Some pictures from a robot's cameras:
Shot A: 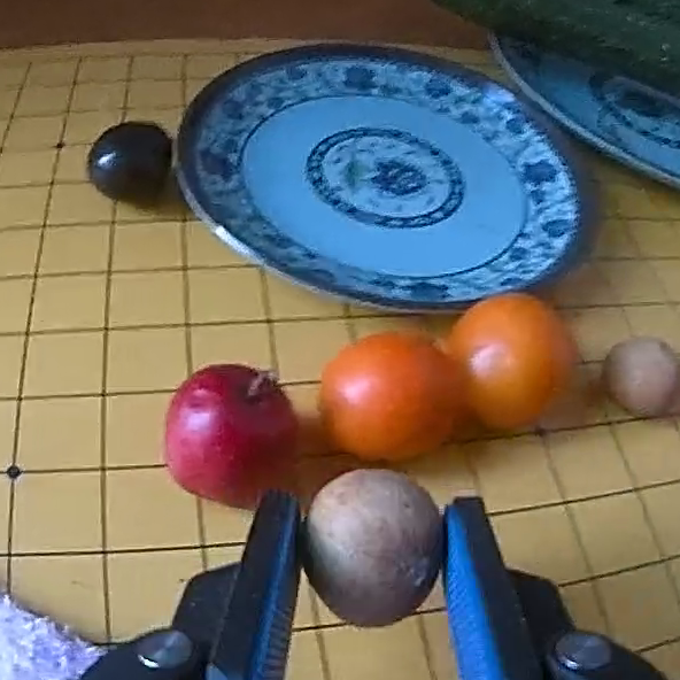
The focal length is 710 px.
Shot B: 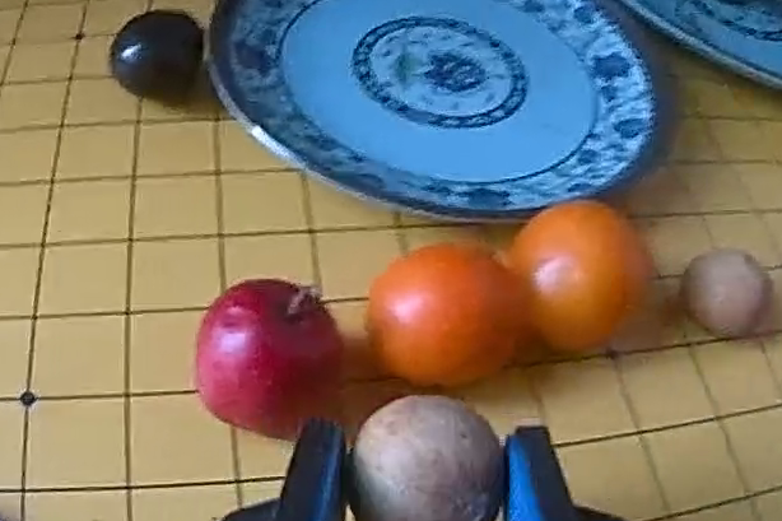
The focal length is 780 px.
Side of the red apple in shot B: left.
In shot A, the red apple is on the left.
